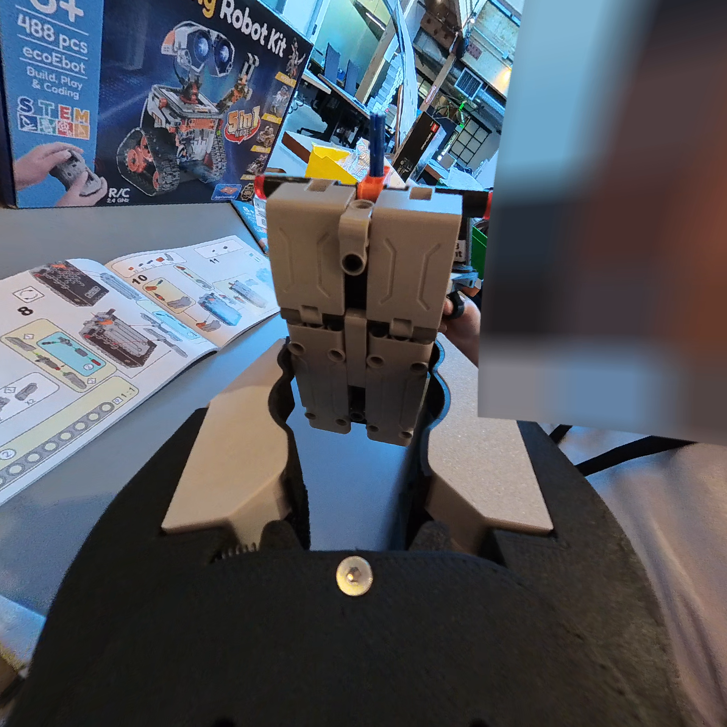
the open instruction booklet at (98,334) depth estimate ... 21.8 centimetres
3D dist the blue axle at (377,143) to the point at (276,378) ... 7.8 centimetres
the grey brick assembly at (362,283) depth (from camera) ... 10.3 centimetres
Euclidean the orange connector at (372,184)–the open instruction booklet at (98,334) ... 23.1 centimetres
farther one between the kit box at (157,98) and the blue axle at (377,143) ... the kit box
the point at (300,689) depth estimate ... 3.9 centimetres
